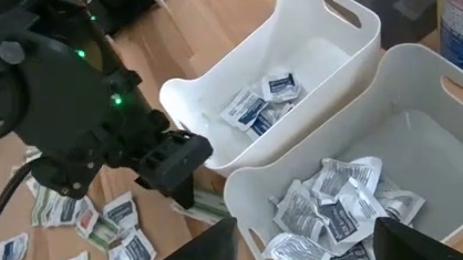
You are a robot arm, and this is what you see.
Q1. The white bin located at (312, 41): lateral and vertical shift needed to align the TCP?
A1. Right 28 mm; up 49 mm

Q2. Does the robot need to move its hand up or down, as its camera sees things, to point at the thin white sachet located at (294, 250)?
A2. Down

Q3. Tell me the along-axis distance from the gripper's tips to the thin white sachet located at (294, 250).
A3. 145 mm

